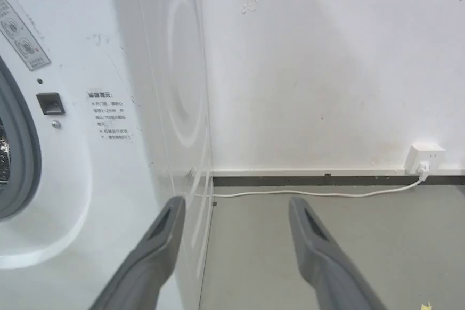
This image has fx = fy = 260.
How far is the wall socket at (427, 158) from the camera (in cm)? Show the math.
Actual size ≈ 11.2 cm
Opposite edges: (406, 158), (444, 158)
Apparent size = 444 − 406 = 38 px
Depth = focal length × actual size / apparent size = 260 × 11.2 / 38 = 76.6 cm
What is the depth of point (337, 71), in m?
0.703
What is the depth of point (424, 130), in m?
0.785
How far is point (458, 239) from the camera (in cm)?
70.3
